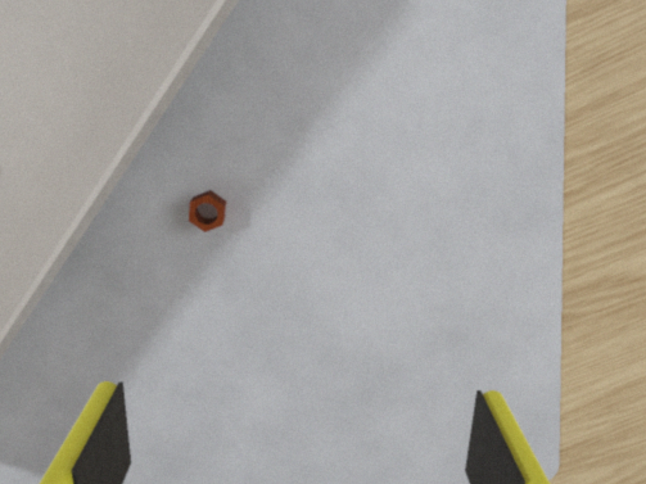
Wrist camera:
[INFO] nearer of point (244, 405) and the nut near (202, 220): the nut near (202, 220)
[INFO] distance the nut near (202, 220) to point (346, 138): 7.7 centimeters
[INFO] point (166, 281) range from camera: 27.9 centimeters
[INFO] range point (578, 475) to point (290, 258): 21.8 centimeters
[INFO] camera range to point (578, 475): 33.8 centimeters
